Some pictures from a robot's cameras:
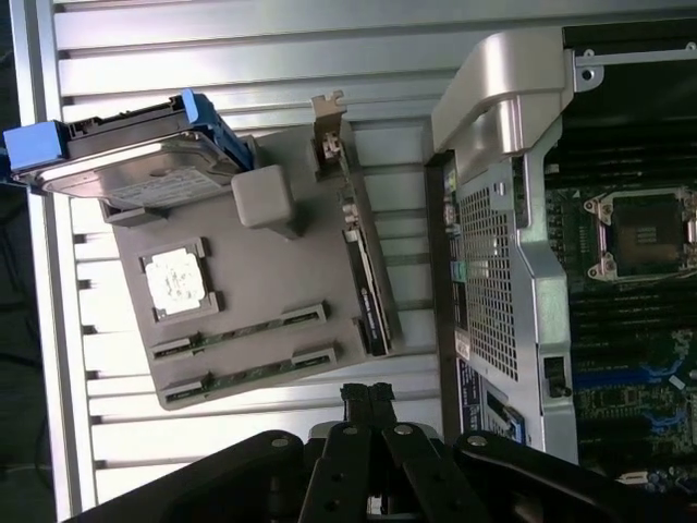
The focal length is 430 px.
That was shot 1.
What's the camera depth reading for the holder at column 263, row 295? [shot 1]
36.4 cm

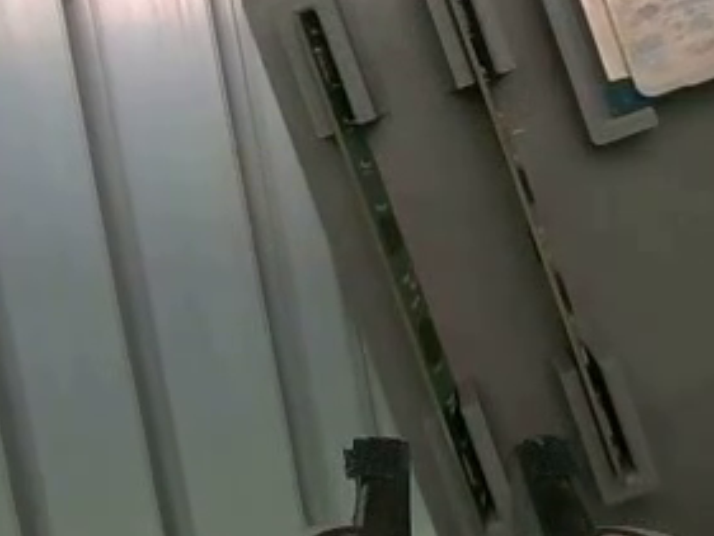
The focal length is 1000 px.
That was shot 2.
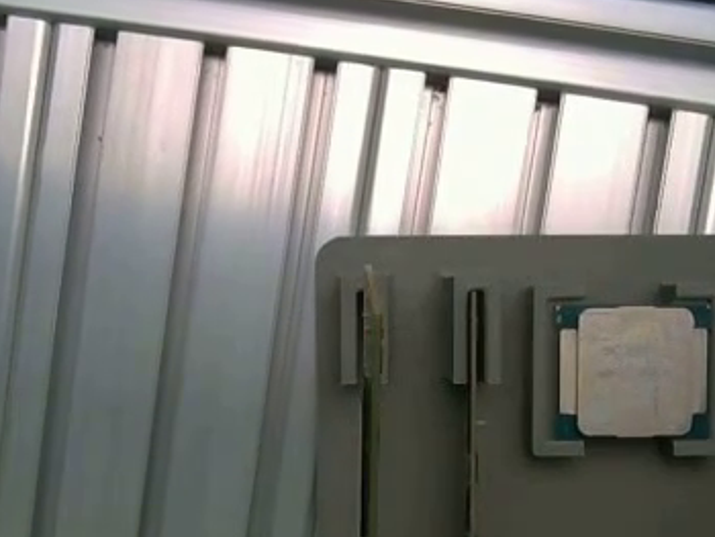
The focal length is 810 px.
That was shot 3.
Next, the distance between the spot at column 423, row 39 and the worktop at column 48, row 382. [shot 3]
18.4 cm

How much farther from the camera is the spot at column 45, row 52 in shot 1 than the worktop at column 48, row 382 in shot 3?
7.9 cm

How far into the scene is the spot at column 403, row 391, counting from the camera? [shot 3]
27.9 cm

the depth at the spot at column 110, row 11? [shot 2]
27.2 cm

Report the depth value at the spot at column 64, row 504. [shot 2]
29.2 cm

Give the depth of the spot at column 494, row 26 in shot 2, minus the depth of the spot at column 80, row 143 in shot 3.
-5.5 cm

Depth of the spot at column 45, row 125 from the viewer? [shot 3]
29.3 cm

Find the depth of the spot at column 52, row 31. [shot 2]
27.3 cm

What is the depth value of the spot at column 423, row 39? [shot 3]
29.6 cm

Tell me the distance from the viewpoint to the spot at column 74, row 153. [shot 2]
27.7 cm

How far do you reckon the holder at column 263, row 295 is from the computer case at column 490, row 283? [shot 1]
18.9 cm

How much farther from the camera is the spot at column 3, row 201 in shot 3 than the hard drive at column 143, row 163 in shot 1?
5.8 cm

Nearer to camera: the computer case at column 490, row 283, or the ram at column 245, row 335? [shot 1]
the computer case

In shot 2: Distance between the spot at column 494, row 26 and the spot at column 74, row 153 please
12.0 cm

